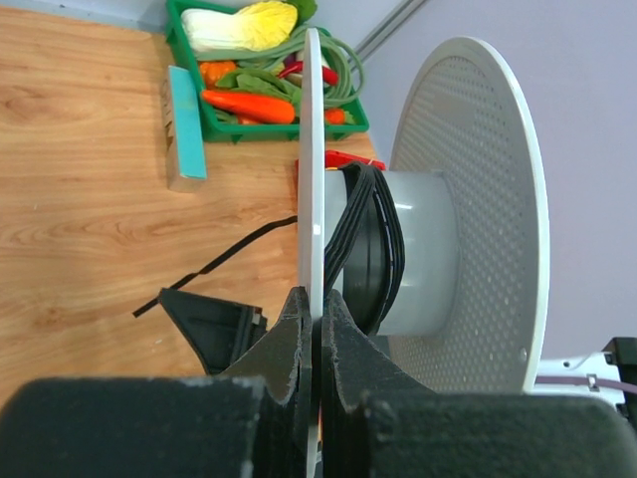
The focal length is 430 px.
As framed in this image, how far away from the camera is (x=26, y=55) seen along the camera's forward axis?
57.4 cm

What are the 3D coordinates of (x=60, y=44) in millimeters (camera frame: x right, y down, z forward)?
(-366, -276, 609)

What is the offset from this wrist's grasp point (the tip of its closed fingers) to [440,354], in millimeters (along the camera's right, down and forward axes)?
(50, 28, 26)

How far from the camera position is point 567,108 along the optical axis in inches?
29.44

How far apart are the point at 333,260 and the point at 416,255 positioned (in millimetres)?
41

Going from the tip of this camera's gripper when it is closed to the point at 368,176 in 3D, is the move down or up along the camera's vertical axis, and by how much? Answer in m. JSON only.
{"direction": "up", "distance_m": 0.043}

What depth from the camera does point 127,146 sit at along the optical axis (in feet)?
2.024

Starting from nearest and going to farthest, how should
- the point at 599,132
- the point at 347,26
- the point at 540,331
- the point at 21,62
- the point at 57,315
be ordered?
the point at 540,331, the point at 57,315, the point at 21,62, the point at 599,132, the point at 347,26

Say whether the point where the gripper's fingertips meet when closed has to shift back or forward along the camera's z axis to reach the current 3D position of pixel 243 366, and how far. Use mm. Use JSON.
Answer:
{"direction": "back", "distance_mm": 68}

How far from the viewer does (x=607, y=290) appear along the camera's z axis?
74.4 centimetres

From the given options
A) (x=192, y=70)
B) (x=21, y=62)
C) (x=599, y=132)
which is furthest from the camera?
(x=599, y=132)

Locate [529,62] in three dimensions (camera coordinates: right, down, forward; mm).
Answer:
(386, -324, 783)

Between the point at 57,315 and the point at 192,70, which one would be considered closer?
the point at 57,315

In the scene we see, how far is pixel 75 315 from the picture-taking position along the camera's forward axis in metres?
0.500

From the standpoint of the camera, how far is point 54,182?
53.9 cm

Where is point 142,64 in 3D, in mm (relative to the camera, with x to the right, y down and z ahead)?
(-279, -278, 685)

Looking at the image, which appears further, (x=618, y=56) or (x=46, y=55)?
(x=618, y=56)

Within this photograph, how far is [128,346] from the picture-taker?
1.717 feet

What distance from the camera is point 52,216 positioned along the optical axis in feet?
1.718

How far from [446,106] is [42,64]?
616 mm

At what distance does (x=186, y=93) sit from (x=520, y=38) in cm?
60.5

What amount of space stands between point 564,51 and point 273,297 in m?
0.653

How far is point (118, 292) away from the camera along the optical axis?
538 millimetres

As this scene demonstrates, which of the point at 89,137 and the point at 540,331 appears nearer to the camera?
the point at 540,331

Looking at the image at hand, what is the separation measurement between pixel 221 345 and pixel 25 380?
23.5 cm

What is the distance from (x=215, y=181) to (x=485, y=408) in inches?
27.04

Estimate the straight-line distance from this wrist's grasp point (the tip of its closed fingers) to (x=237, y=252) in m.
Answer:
0.530
